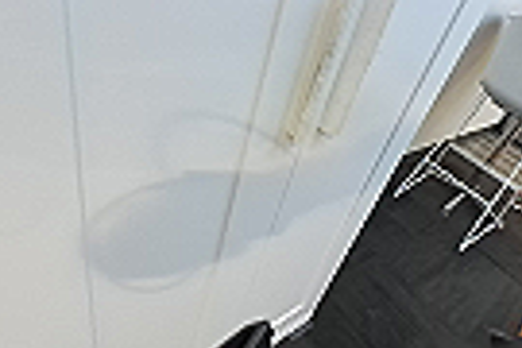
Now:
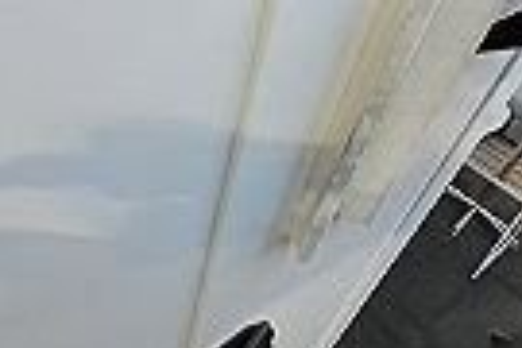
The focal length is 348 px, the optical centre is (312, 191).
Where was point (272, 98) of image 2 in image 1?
[281, 40]
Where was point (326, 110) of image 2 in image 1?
[309, 51]
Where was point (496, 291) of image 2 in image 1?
[480, 262]
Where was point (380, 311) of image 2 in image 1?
[373, 272]
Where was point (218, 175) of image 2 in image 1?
[255, 78]
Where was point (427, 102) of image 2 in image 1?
[365, 51]
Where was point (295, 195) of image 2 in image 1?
[293, 103]
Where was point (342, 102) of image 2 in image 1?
[316, 47]
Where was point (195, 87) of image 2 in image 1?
[251, 29]
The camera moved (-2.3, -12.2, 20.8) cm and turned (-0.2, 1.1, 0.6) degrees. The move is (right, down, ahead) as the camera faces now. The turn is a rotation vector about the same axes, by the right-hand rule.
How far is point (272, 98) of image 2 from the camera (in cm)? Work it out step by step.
In image 1: (281, 40)
Lens distortion: small
Corrected for the turn = (281, 40) rotated by (0.2, -1.1, -0.6) degrees = (273, 39)
Parallax in y = 39 - 98 = -59 px
Pixels from centre = 39 - 191 = -152 px
Depth = (focal length * move down - pixels from centre * move ahead) / parallax = (348 * (-12.2) - (-152) * 20.8) / (-59) = (-4245.6 - (-3161.6)) / (-59) = -1084 / (-59) = 18.4 cm
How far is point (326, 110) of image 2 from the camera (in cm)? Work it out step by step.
In image 1: (309, 51)
Lens distortion: small
Corrected for the turn = (309, 51) rotated by (0.2, -1.1, -0.6) degrees = (301, 50)
Parallax in y = 50 - 110 = -60 px
Pixels from centre = 50 - 191 = -141 px
Depth = (focal length * move down - pixels from centre * move ahead) / parallax = (348 * (-12.2) - (-141) * 20.8) / (-60) = (-4245.6 - (-2932.8)) / (-60) = -1312.8 / (-60) = 21.9 cm
